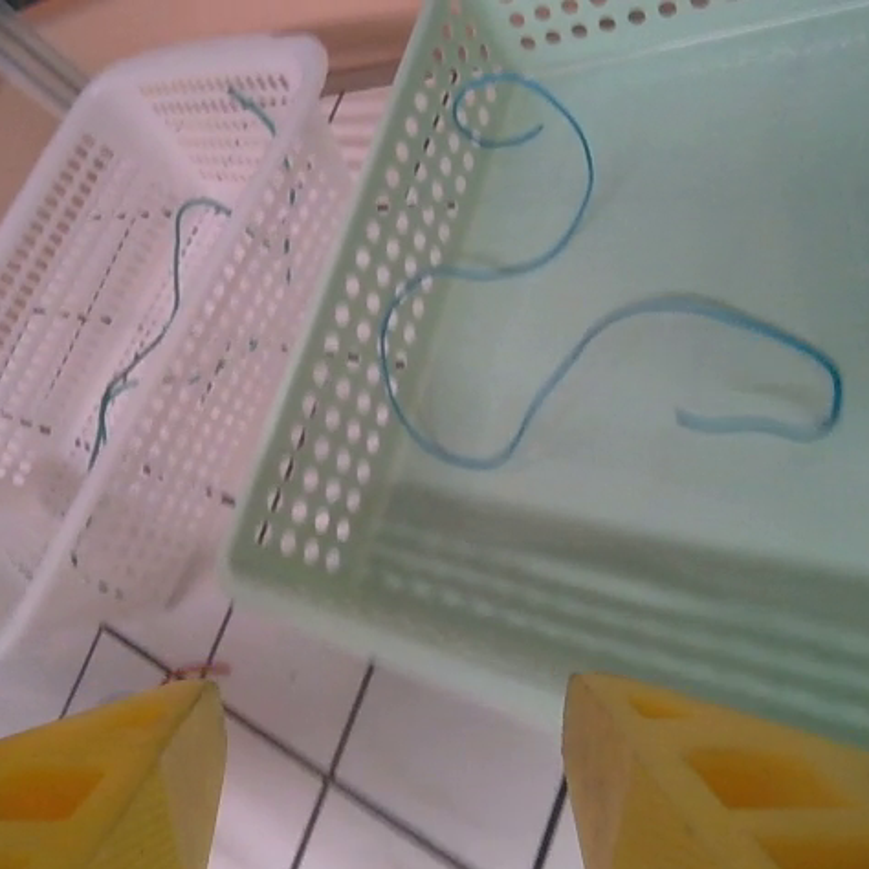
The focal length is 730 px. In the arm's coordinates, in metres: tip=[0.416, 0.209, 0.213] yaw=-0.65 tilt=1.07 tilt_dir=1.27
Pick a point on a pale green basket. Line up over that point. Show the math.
Pale green basket: at (778, 138)
Going straight down, the gripper lands at: (710, 792)
Offset right in the picture: about 0.085 m
Offset up in the picture: about 0.250 m
Picture right, in the arm's axes = (cos(yaw), sin(yaw)) = (cos(-0.65), sin(-0.65)) = (0.796, -0.605)
Picture up, in the arm's axes = (-sin(yaw), cos(yaw)) = (0.605, 0.796)
Move = offset right * picture right + offset up * picture up = 0.085 * (0.796, -0.605) + 0.250 * (0.605, 0.796) = (0.219, 0.148) m
New position = tip + move = (0.416, 0.209) + (0.219, 0.148) = (0.635, 0.357) m
Distance to move = sqrt(0.219^2 + 0.148^2) = 0.264 m
Already lined up (within 0.02 m)? 0.264 >= 0.02, so no
